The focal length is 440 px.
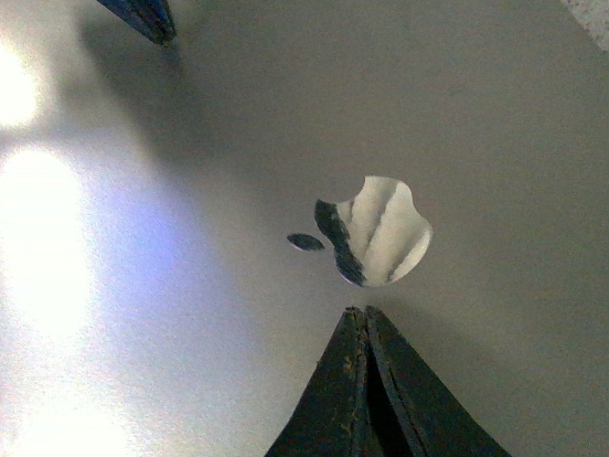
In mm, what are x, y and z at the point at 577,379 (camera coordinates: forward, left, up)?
(100, -64, -35)

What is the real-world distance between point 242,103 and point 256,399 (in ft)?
0.270

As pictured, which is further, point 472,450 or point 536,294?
point 536,294

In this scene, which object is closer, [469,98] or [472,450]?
[472,450]

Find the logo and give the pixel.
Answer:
[380, 232]

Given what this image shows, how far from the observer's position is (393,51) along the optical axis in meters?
0.143

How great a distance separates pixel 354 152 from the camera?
12.5 centimetres

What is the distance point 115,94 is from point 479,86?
113mm

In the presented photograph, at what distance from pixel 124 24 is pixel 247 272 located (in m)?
0.096

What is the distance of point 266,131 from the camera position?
0.415 ft

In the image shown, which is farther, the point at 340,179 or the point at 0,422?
the point at 340,179

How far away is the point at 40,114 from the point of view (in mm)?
127

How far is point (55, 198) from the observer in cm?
11.6

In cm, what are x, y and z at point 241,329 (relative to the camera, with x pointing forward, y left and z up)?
(10.2, 1.5, -2.3)

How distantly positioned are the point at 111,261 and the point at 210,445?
49 millimetres

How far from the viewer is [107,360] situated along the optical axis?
9.9 centimetres

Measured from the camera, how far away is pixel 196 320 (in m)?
0.103

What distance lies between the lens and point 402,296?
108 mm

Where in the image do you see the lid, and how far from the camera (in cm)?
(238, 118), 12.8 cm
